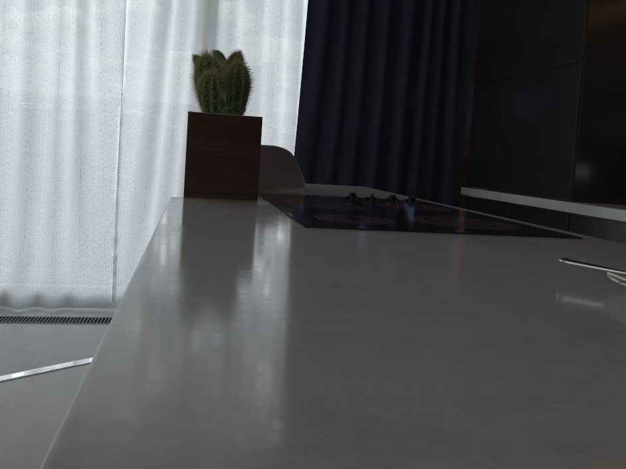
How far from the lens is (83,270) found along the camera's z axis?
120 inches

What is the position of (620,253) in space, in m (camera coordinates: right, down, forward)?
(0.46, 0.03, 0.90)

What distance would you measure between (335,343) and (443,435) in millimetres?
124

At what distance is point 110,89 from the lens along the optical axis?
2967 mm

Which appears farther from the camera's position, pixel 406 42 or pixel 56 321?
pixel 406 42

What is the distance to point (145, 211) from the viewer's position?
3.06 meters

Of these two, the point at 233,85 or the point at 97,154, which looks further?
the point at 97,154

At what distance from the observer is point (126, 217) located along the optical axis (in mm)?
3090

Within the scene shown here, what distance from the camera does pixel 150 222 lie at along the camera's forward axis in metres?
3.11

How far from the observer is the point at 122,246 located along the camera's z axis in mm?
3101

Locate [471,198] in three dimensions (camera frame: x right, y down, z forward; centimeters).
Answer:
(87, -20, 324)

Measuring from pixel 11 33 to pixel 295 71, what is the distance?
144 centimetres

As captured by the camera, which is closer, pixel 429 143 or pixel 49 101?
pixel 49 101

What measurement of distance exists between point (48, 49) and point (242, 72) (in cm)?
190

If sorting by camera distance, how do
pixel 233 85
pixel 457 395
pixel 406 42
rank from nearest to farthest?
pixel 457 395 → pixel 233 85 → pixel 406 42

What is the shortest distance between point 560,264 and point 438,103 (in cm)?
263

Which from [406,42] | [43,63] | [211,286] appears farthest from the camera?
[406,42]

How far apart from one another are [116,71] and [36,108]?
0.43m

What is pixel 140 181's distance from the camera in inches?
120

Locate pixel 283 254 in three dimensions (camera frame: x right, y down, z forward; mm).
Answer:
(-35, 23, 695)

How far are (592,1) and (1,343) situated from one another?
2.82 metres

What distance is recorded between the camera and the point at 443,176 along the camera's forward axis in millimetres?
3342

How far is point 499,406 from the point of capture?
11.8 inches
